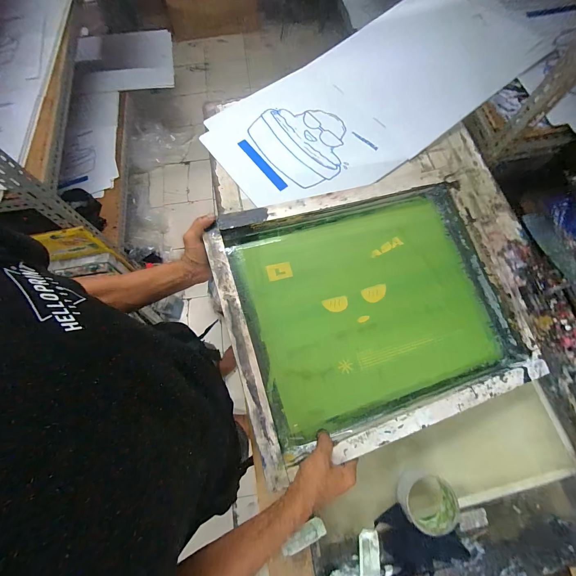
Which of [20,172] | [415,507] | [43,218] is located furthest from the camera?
[43,218]

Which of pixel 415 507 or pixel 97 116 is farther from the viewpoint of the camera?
pixel 97 116

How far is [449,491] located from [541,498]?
0.20 m

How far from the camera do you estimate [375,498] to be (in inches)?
20.54

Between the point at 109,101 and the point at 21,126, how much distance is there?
606mm

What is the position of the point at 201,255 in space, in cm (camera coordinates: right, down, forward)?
(-15.0, -5.7, 50.3)

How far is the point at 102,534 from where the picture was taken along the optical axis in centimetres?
40.8

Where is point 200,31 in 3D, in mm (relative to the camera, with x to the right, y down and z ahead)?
(-653, -1906, 2147)

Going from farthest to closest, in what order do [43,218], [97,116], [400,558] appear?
[97,116] > [43,218] > [400,558]

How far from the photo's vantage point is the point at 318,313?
0.54 meters

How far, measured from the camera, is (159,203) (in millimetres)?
1635

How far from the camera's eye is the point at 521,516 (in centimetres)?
50.5

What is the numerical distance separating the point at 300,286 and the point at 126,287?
0.30 meters

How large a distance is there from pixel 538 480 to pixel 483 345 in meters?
0.27

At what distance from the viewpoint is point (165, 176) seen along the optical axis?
1.69 metres

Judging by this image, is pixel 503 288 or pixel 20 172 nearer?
pixel 503 288

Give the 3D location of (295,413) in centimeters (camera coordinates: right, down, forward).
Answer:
(1.3, 21.4, 49.2)

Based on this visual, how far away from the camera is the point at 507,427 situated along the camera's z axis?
0.58 m

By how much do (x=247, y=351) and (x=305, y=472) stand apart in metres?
0.19

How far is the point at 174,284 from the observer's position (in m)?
0.49

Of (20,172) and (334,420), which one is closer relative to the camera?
(334,420)

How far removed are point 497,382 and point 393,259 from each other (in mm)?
288

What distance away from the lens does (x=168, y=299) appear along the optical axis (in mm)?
1297
